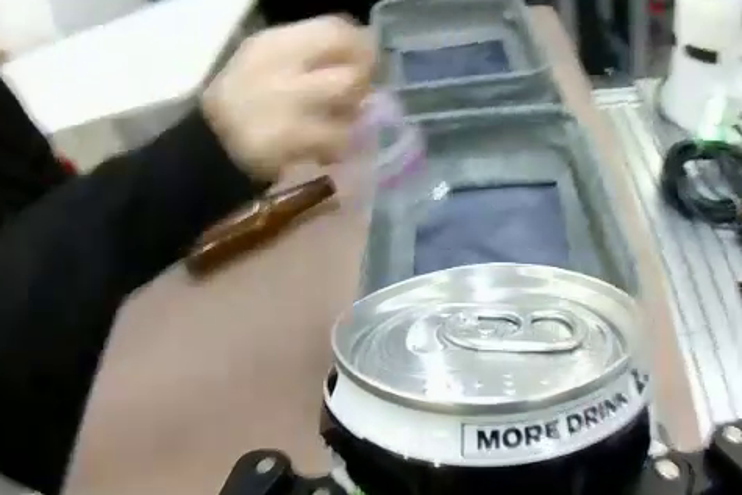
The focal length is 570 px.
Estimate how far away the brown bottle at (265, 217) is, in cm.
66.6
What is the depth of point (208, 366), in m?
0.54
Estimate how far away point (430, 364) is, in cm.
10.2
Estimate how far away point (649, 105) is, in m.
0.90
